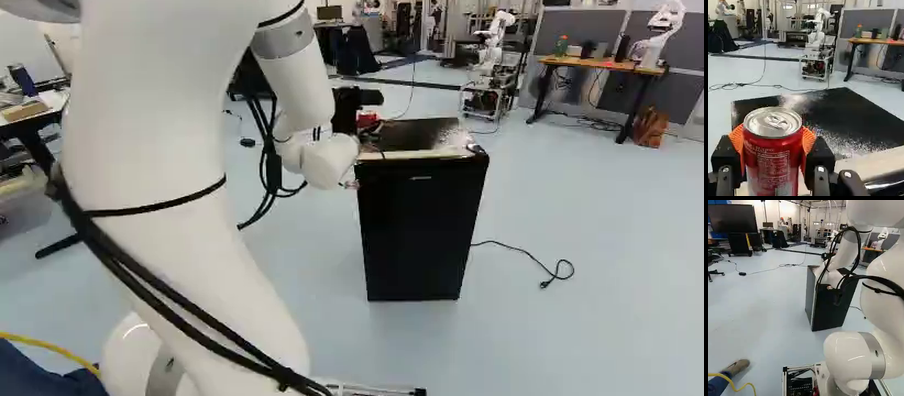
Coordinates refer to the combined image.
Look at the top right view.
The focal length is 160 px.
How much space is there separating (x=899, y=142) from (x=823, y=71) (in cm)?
276.5

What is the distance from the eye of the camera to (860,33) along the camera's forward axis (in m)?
3.190

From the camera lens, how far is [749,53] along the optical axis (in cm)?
506.1

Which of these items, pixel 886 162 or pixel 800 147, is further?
pixel 886 162

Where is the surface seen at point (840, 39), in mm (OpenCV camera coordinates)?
(667, -1171, 3563)

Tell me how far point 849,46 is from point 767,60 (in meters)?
2.014

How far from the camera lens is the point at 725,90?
2464 millimetres

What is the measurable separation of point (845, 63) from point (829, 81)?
0.784 metres

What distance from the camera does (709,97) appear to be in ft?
7.286

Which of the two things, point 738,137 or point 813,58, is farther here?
point 813,58

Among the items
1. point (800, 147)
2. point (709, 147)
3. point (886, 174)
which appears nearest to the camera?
point (800, 147)

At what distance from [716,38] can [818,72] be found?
147.87 inches

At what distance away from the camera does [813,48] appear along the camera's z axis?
116.68 inches

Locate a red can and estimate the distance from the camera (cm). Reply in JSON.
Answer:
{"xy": [771, 170], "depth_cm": 14.2}

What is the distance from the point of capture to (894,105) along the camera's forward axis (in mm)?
2491

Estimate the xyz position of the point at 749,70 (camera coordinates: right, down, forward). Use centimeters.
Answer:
(-122.8, -61.2, 350.5)

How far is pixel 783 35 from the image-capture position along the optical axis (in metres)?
6.228

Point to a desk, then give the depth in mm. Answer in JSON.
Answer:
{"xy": [885, 43], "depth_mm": 2898}

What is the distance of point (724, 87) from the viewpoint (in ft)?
8.483
